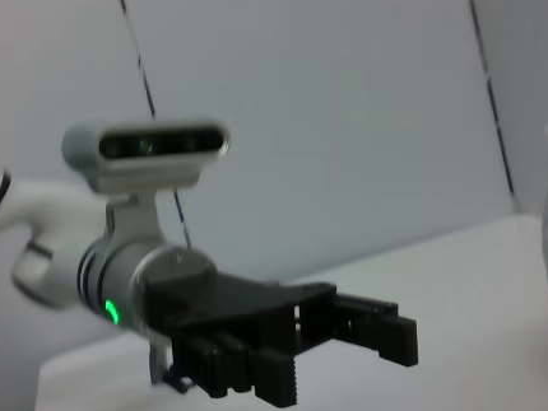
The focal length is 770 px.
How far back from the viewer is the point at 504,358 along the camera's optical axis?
0.581m

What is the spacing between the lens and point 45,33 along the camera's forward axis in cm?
83.5

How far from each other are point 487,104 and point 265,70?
11.05 inches

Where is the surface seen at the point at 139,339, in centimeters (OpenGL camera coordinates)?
(-14.4, -14.3, -83.4)

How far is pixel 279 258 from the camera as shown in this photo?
3.044ft

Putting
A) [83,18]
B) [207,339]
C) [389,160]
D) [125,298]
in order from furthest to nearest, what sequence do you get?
[389,160] → [83,18] → [125,298] → [207,339]

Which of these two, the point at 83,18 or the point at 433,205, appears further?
the point at 433,205

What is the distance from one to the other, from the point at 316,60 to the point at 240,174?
0.162 metres

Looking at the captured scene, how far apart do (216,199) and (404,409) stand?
0.423 m

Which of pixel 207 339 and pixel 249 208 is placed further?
pixel 249 208

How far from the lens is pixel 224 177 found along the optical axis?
900 mm

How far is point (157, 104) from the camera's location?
872mm

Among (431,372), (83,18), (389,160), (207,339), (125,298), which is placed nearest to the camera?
(207,339)

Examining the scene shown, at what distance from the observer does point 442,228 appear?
963 mm

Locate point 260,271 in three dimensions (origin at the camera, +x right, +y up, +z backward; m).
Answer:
(-0.016, -0.079, -0.925)

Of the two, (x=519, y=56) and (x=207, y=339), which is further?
(x=519, y=56)

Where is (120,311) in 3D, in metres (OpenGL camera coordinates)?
(-0.091, -0.063, -0.462)

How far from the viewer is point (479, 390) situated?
0.539m

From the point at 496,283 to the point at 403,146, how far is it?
0.816 feet

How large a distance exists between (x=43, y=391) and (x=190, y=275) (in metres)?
0.361

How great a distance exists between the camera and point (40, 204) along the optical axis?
1.850 ft

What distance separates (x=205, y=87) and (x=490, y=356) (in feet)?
1.485

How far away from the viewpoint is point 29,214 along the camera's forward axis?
0.565 meters
